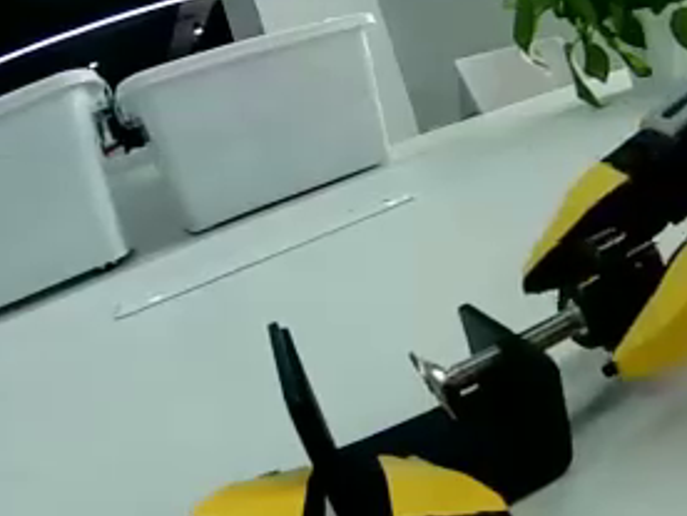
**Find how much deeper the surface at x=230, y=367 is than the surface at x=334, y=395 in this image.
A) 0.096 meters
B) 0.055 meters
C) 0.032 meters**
B)

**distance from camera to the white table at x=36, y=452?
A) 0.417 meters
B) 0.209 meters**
B)

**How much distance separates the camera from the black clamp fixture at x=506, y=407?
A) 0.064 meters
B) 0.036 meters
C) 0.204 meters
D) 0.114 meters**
D)

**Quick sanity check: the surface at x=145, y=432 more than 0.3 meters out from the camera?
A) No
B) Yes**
A)

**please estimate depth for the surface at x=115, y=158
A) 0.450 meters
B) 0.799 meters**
B)

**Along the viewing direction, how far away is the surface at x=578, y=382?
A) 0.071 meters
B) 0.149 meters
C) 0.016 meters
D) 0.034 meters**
B)

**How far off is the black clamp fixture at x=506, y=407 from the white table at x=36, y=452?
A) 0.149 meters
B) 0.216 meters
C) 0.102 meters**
B)

